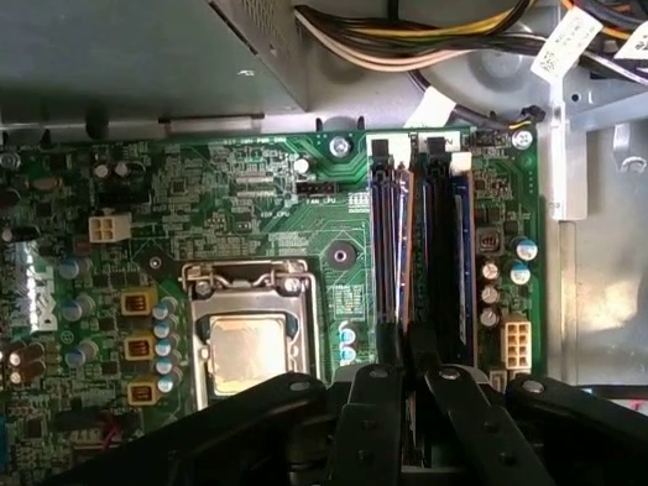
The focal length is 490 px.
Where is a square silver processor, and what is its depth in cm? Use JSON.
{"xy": [249, 345], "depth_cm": 19.5}
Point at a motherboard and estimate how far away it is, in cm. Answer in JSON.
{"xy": [152, 277], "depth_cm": 19.7}
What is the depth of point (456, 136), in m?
0.19
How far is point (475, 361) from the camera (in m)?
0.18
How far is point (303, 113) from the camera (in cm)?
20.1
